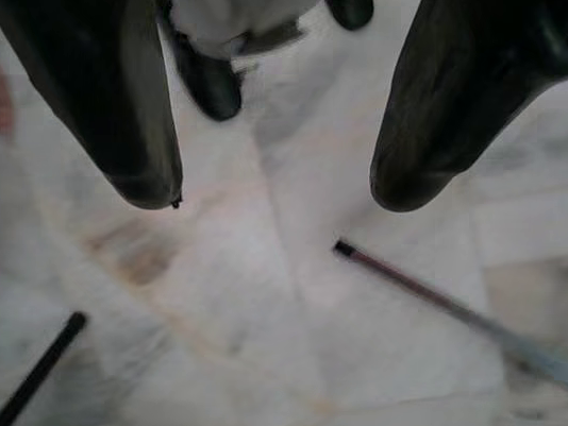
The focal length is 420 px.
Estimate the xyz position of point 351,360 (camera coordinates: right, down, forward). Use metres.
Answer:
(0.105, 0.229, 0.654)

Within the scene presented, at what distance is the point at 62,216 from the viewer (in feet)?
1.842

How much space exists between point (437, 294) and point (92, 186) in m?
0.469

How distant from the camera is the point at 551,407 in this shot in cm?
80.3

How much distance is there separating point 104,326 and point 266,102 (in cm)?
38.7

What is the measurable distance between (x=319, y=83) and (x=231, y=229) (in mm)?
244

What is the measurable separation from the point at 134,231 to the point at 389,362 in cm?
44.0

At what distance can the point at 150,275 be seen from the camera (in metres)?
0.586

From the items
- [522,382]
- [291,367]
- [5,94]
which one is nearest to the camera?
[5,94]

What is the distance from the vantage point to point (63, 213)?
56.1 centimetres

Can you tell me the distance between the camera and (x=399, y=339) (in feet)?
2.201

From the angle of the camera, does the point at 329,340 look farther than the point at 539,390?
No

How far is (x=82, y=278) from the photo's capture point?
0.568 meters

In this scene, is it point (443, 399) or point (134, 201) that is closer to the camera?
point (134, 201)

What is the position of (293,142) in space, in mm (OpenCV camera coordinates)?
(13, -100, 615)

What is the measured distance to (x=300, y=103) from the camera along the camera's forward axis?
61.4 cm

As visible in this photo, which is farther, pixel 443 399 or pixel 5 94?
pixel 443 399

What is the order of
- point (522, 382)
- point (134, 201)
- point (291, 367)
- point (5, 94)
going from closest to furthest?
point (134, 201) → point (5, 94) → point (291, 367) → point (522, 382)

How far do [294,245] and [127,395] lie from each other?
0.322m

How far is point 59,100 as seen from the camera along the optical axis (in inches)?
2.71

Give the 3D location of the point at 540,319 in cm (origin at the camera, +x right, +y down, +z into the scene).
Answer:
(46.3, 19.2, 77.5)

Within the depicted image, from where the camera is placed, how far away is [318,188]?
0.626m

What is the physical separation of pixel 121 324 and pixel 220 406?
19.0 cm
